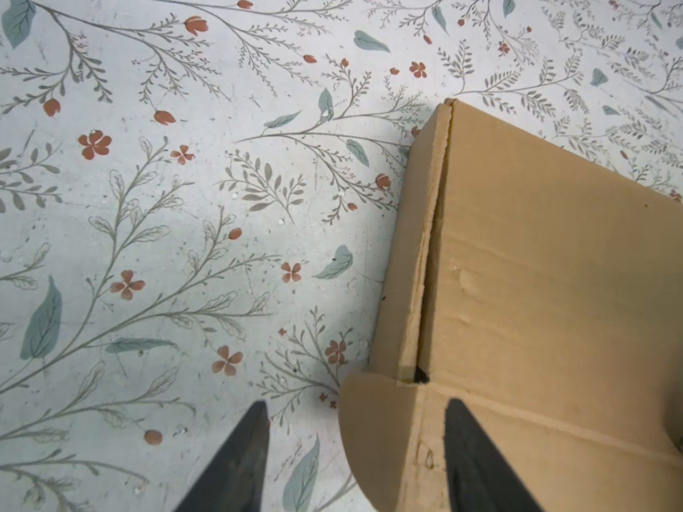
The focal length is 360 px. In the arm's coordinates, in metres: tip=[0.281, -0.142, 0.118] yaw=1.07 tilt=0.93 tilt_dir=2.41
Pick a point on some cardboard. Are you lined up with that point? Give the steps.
Cardboard: at (580, 306)
Going straight down, the gripper lands at: (293, 411)
Gap right in the picture ≈ 0.144 m
Gap up in the picture ≈ 0.046 m
Picture right, in the arm's axes = (cos(yaw), sin(yaw)) = (cos(1.07), sin(1.07)) = (0.480, 0.877)
Picture up, in the arm's axes = (-sin(yaw), cos(yaw)) = (-0.877, 0.480)
Move = gap right * picture right + gap up * picture up = 0.144 * (0.480, 0.877) + 0.046 * (-0.877, 0.480) = (0.029, 0.148) m
Target = tip + move = (0.281, -0.142) + (0.029, 0.148) = (0.310, 0.006) m
Length of the move = sqrt(0.029^2 + 0.148^2) = 0.151 m
Lined up (within 0.02 m)? 0.151 >= 0.02, so no
